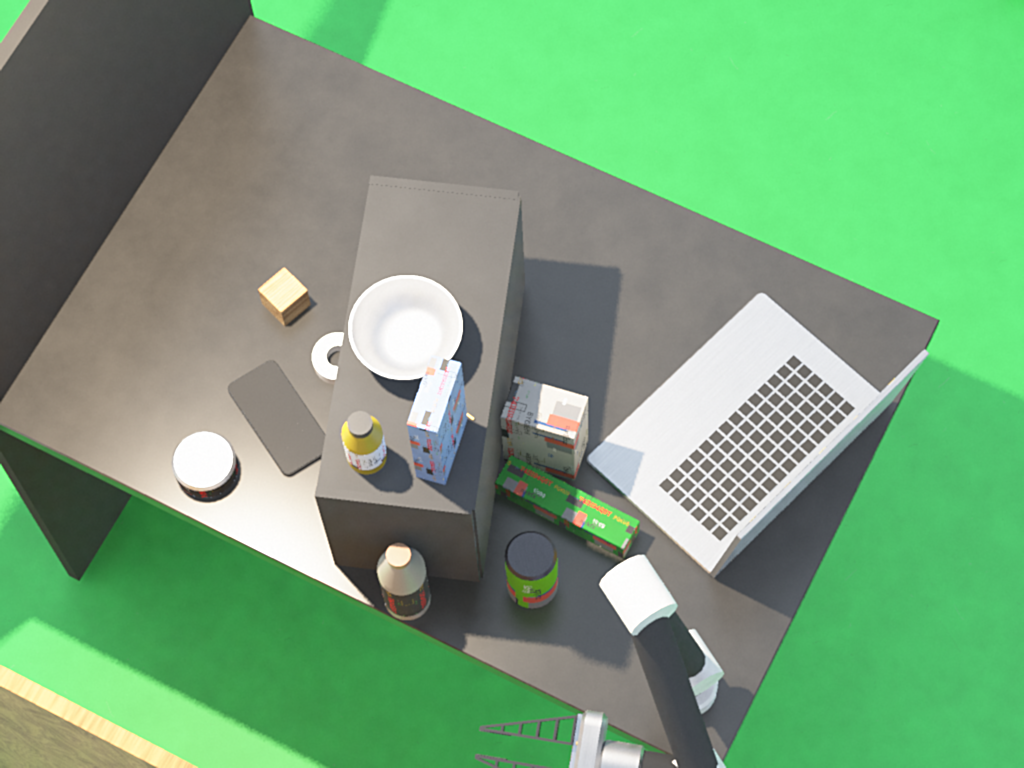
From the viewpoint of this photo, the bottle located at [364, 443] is 284 cm away.
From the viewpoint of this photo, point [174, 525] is 388 cm away.
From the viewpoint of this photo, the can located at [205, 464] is 317 cm away.
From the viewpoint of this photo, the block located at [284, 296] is 325 cm away.
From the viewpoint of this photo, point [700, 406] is 321 cm away.
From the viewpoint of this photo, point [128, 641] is 381 cm away.
